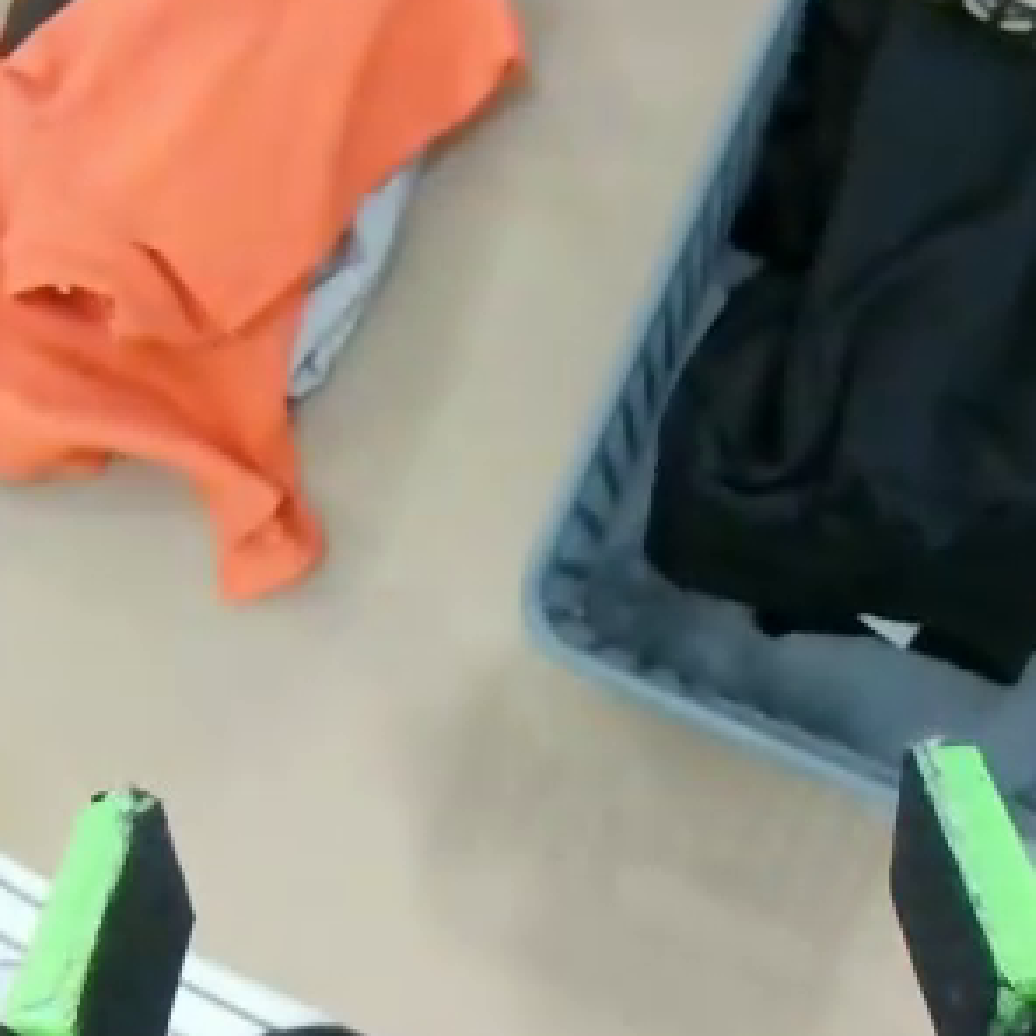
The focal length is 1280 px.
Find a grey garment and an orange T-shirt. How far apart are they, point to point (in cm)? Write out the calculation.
Grey garment: at (351, 271), depth ≈ 49.3 cm
Orange T-shirt: at (260, 15), depth ≈ 45.7 cm
Offset in the image plane ≈ 10.2 cm
Depth offset = 49.3 − 45.7 = 3.6 cm
Total distance = √(offset in the image plane² + depth offset²) = √(10.2² + 3.6²) = 10.8 cm
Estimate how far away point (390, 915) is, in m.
0.492
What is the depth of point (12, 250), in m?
0.457
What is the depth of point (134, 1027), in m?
0.111
